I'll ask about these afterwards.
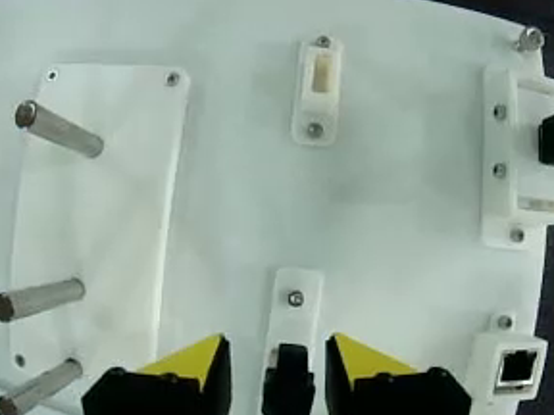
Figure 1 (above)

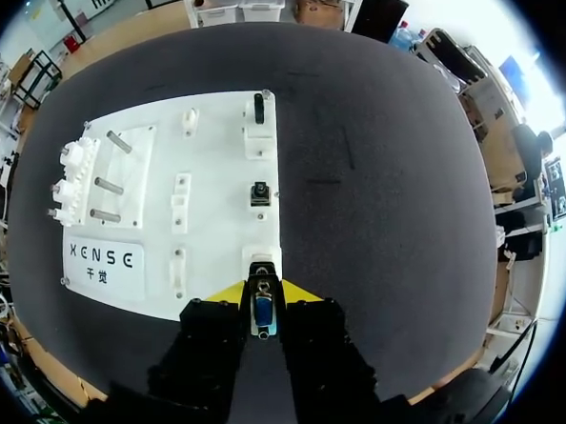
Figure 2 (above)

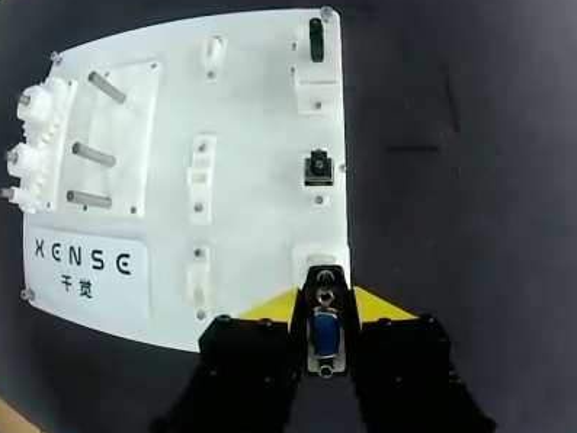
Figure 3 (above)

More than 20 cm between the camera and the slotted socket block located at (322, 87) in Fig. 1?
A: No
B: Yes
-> A
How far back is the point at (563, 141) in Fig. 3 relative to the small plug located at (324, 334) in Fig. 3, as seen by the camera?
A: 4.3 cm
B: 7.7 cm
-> B
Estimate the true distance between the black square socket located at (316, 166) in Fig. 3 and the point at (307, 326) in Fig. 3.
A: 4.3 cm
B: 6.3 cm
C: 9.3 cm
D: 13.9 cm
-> C
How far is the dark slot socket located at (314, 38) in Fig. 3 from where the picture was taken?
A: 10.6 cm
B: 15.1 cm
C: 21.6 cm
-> B
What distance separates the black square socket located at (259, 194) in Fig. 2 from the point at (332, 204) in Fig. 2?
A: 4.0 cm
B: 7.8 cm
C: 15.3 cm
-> B
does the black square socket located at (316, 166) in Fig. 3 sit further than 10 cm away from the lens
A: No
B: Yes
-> B
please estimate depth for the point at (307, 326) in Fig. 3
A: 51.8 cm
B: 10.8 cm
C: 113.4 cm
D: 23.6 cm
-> B
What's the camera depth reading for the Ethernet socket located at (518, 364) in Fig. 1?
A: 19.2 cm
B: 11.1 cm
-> B
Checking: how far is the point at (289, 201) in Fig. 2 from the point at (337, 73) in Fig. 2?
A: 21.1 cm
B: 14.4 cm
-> A
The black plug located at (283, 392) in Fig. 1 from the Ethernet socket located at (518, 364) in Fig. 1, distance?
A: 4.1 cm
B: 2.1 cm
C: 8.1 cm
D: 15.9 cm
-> C
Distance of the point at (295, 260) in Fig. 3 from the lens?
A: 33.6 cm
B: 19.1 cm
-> B
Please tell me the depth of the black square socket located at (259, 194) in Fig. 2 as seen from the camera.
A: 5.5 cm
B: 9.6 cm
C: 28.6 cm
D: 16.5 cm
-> D
